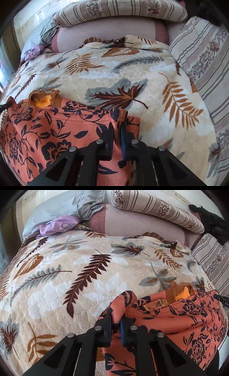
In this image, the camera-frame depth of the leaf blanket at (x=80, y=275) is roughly 20.3 cm.
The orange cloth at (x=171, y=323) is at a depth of 10.6 cm.
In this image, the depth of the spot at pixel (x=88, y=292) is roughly 18.1 cm.
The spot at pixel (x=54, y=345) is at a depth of 9.9 cm.
